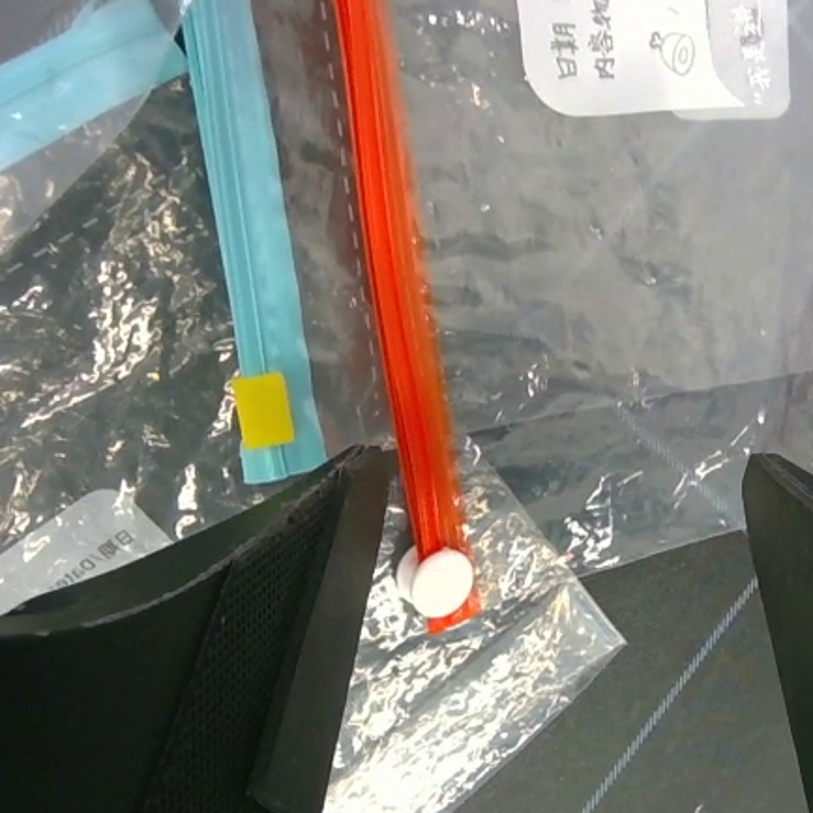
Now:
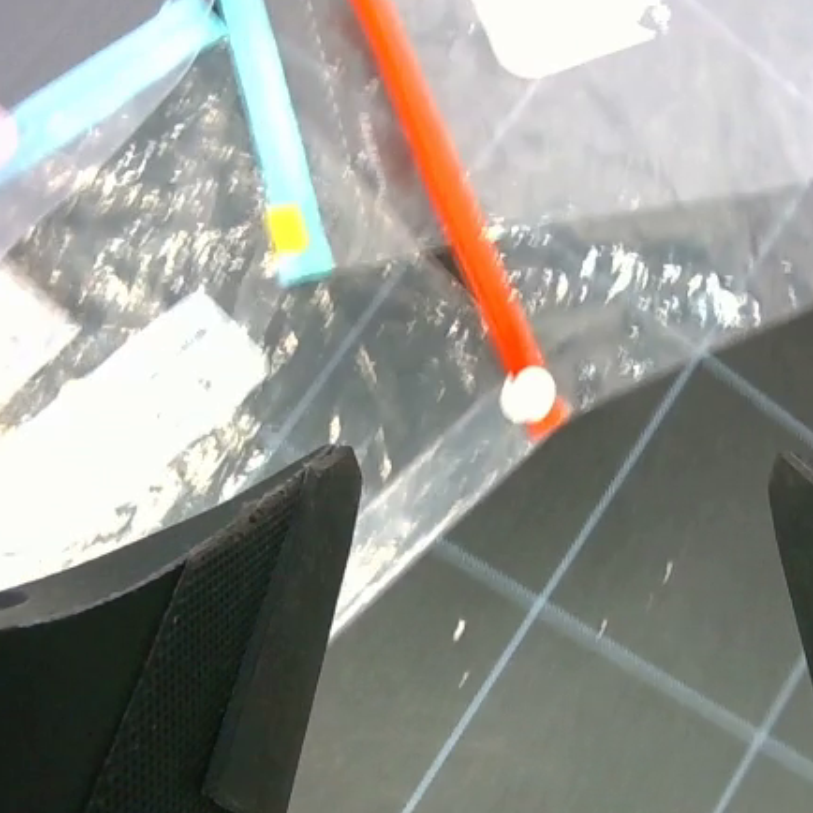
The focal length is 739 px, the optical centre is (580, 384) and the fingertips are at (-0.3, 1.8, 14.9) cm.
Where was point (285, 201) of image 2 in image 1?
[266, 368]
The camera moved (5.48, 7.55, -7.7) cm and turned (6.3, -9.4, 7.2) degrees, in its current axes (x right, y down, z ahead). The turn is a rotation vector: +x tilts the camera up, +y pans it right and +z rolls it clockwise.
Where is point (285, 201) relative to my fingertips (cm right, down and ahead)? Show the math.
In image 1: (266, 368)
Lens distortion: small
Without the rotation = (266, 368) rotated by (-6.3, 9.4, -7.2) degrees = (405, 478)
Shift in y = 478 - 201 = 277 px
Pixels from centre = 478 - 384 = 94 px
Depth = (focal length * move down - pixels from centre * move ahead) / shift = (739 * 7.55 - 94 * (-7.7)) / 277 = (5579.45 - (-723.8)) / 277 = 6303.25 / 277 = 22.8 cm
Right of the camera = (x - centre x) * depth / focal length = (285 - 580) * 22.8 / 739 = -9.1 cm
Down from the camera = (y - centre y) * depth / focal length = (201 - 384) * 22.8 / 739 = -5.6 cm
Offset = (right, down, depth) - fingertips = (-9.1, -5.6, 22.8) - (-0.3, 1.8, 14.9) = (-8.8, -7.4, 7.9) cm
Between the fingers? no
